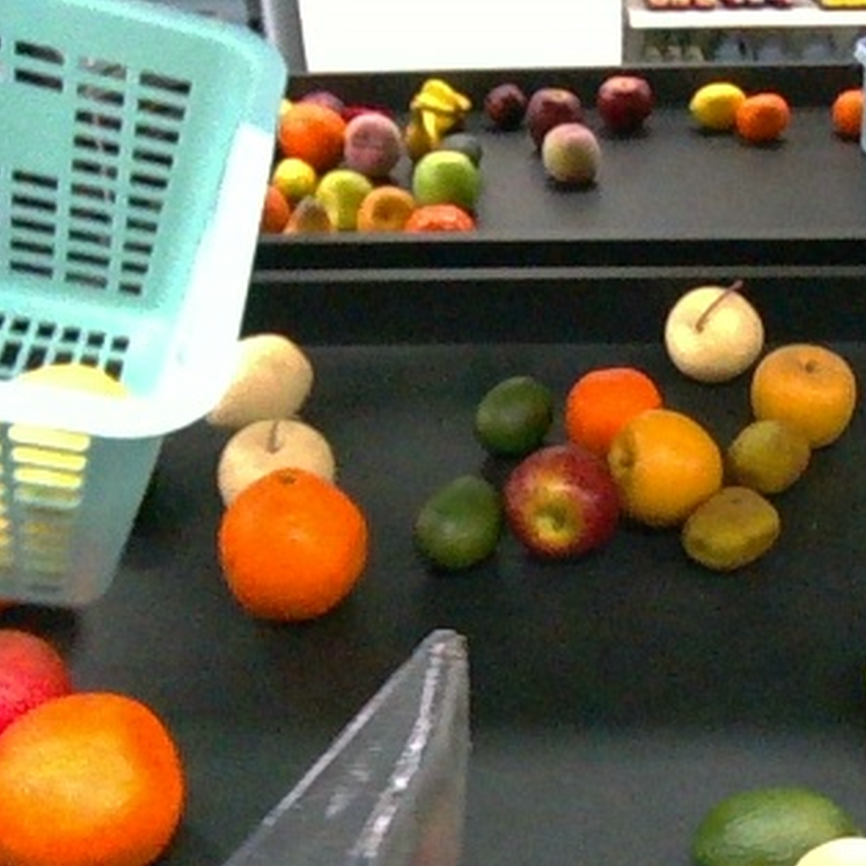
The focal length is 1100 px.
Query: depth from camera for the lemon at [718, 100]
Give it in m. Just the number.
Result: 1.723
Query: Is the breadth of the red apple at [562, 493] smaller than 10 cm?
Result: Yes
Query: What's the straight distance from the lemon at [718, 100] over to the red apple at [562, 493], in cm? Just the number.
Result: 114.5
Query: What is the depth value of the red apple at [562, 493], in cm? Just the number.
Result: 75.2
